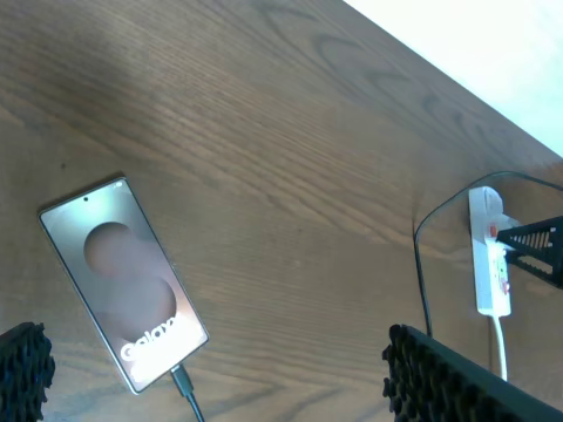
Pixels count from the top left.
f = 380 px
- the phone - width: 7.3 cm.
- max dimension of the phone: 15.9 cm.
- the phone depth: 31.0 cm.
